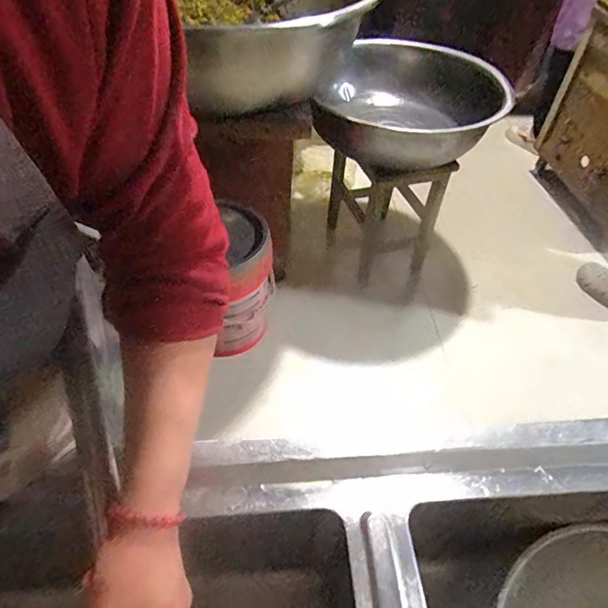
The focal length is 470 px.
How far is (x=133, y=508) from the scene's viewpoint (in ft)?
1.023

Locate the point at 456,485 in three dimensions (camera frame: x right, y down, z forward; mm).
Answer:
(142, 170, 442)

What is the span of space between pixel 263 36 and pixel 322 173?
94.7cm

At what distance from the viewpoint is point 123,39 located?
21.2cm

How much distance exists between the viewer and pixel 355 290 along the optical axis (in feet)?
5.774

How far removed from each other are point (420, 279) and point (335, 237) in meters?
0.364

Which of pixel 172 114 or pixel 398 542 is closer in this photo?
pixel 172 114

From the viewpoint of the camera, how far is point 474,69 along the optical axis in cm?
151.5

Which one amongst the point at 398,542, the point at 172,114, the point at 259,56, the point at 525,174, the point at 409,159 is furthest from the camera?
the point at 525,174

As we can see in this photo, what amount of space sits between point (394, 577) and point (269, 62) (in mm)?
1191

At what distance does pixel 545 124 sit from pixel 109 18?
8.106ft

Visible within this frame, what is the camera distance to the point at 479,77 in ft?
4.952

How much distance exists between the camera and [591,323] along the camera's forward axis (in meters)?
1.594

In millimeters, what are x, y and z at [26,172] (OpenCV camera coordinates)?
(-109, -52, 186)

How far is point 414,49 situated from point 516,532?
5.058 feet

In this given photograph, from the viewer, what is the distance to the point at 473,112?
152.0 centimetres

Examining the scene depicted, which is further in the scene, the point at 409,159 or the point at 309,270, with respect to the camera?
the point at 309,270

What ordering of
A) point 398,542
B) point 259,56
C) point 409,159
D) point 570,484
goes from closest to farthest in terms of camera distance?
point 398,542 → point 570,484 → point 259,56 → point 409,159

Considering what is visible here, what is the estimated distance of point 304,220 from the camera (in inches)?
86.38

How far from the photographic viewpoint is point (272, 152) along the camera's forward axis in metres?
1.311

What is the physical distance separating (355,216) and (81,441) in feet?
4.805

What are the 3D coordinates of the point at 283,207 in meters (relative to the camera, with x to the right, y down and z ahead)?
(-0.060, -0.281, 1.371)

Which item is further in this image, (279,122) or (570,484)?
(279,122)
